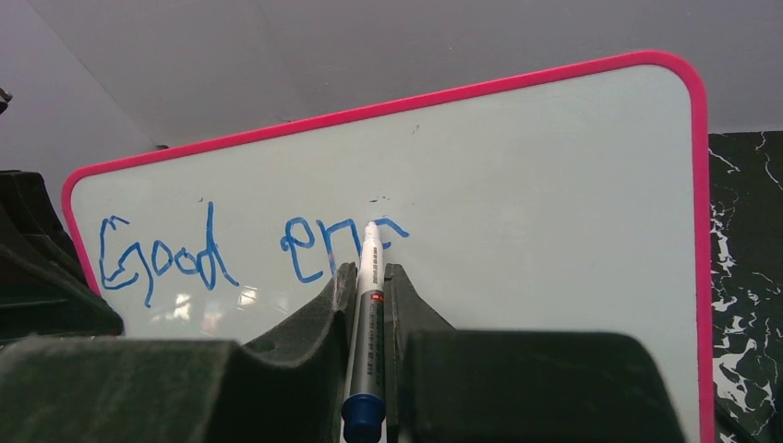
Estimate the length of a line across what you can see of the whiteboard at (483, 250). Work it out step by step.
Physical span ≈ 34.3 cm
Endpoints: (81, 258), (708, 246)
Apparent span = sqrt((708 - 81)^2 + (258 - 246)^2) = 627 px
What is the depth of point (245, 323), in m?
0.237
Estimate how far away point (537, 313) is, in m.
0.196
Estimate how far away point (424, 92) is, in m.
0.549
